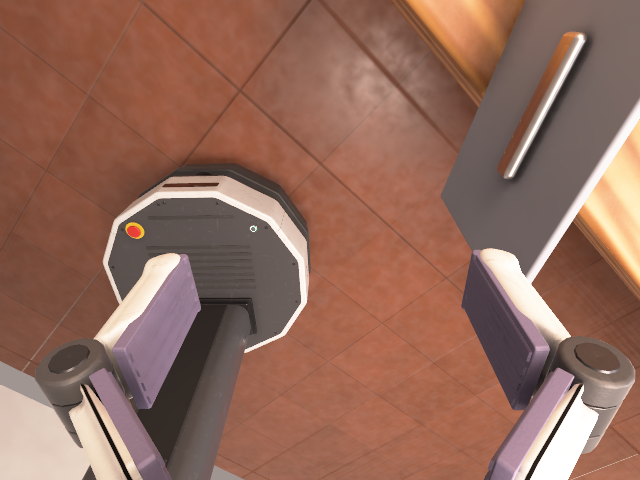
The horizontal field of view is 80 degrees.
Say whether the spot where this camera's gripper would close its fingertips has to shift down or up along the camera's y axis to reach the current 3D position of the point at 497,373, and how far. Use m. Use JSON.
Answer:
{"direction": "down", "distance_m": 0.024}

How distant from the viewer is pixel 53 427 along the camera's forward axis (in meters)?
1.748

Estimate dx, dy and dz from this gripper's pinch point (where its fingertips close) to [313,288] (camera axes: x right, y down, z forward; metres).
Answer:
(-0.027, 0.161, 1.231)

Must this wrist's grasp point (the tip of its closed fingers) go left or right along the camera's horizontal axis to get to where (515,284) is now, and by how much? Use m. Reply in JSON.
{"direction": "right", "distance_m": 0.053}

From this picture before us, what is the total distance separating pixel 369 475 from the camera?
2.000 meters

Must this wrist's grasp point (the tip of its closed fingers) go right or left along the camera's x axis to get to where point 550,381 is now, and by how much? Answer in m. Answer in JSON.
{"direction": "right", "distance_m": 0.046}

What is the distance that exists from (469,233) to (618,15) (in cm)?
15.9

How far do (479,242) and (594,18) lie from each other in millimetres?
149

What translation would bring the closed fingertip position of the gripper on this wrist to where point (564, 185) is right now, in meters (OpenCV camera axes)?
(0.131, -0.044, 0.071)

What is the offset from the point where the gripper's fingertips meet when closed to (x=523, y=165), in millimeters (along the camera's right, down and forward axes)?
(131, -63, 114)

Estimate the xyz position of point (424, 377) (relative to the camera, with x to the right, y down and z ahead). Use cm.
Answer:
(44.0, 57.9, 159.2)

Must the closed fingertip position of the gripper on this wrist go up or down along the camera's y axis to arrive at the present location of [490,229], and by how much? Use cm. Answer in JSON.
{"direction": "up", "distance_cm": 2.1}

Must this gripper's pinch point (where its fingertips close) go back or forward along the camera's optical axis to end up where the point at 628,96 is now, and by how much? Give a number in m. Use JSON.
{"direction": "forward", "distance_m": 0.042}

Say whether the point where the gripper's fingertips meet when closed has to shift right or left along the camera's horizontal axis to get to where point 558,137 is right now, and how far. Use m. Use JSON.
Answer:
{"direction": "right", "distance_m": 0.136}

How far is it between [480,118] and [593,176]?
15.7 centimetres

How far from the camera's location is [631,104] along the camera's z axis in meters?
0.175

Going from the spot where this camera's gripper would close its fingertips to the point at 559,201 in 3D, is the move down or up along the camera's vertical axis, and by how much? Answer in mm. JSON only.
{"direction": "up", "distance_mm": 35}

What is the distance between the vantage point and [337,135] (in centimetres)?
107.9

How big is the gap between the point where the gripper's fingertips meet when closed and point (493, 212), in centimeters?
18.8

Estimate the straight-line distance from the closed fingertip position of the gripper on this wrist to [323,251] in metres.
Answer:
1.148
